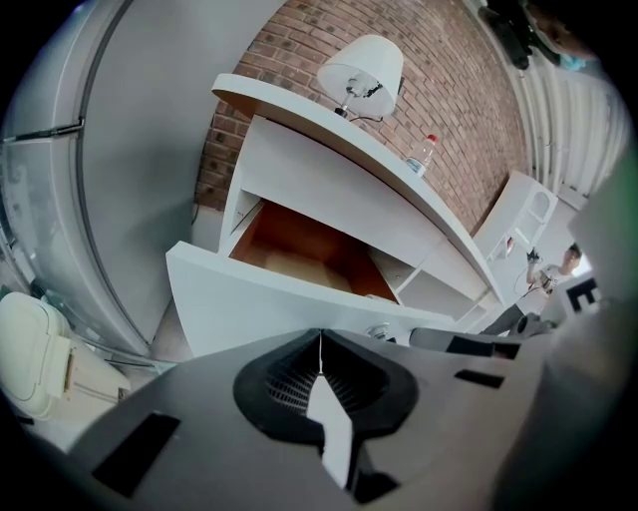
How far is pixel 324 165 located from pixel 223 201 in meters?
0.680

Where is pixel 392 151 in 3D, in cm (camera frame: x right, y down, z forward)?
(37.4, -52.5, 63.4)

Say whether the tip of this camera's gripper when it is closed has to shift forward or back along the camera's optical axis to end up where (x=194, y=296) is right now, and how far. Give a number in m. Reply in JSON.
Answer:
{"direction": "back", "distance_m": 0.023}

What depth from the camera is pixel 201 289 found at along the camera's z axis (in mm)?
86

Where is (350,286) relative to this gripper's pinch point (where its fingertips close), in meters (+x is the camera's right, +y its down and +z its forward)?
(0.073, 0.030, 0.264)

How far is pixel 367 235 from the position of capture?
199 mm

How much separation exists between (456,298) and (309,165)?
2.518ft

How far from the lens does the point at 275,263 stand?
12.36 inches

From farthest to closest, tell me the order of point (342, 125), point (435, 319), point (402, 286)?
point (402, 286) > point (435, 319) > point (342, 125)

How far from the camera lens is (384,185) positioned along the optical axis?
16.1cm

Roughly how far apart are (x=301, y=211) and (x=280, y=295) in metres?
0.109

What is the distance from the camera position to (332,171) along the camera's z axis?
0.489 feet

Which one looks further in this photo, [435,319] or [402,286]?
[402,286]

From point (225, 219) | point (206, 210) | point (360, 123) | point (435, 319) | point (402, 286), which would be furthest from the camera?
point (206, 210)

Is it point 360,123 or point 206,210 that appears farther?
point 206,210

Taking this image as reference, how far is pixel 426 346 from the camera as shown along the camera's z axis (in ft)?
0.357

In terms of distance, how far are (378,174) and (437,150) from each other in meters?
0.977

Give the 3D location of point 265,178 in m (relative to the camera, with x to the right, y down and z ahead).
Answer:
(-0.057, -0.082, 0.147)

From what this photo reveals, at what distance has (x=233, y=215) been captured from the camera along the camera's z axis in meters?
0.167

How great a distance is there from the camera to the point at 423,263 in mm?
243

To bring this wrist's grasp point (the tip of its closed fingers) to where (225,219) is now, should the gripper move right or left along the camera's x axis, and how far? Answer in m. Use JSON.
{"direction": "left", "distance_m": 0.123}

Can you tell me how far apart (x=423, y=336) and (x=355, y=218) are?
151 mm

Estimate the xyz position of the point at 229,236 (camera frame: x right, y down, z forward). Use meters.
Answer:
(-0.114, -0.024, 0.178)

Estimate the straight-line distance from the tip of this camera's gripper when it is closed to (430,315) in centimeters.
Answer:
11.9

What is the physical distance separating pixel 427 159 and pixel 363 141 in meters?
0.415

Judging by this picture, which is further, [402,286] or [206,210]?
[206,210]

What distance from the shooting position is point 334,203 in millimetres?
170
